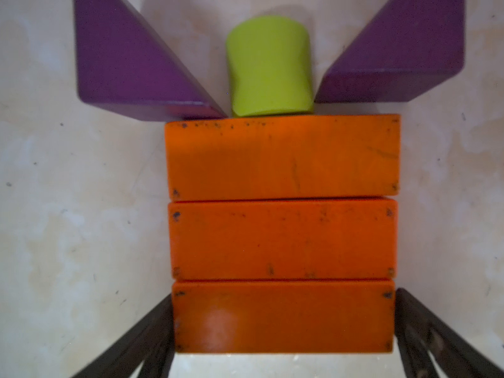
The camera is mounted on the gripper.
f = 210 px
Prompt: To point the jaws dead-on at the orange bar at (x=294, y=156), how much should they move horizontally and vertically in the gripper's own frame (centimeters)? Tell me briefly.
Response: Move the gripper 0.4 centimeters right and 6.1 centimeters up.

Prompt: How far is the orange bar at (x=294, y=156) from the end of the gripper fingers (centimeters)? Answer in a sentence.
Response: Measured at the fingertips, my distance to the orange bar at (x=294, y=156) is 6.3 centimeters.

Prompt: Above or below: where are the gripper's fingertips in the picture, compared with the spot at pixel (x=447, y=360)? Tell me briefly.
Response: In the picture, the gripper's fingertips are above the spot at pixel (x=447, y=360).

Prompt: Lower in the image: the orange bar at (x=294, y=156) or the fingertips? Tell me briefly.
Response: The fingertips are lower in the image.

